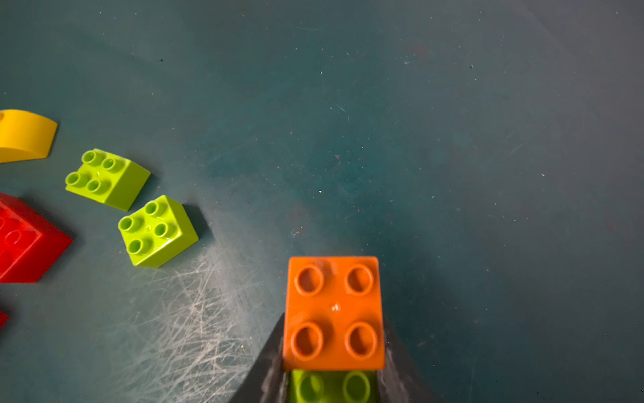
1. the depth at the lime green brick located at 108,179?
~162 mm
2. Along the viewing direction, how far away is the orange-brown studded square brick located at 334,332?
~67 mm
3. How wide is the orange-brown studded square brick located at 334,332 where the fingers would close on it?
~30 mm
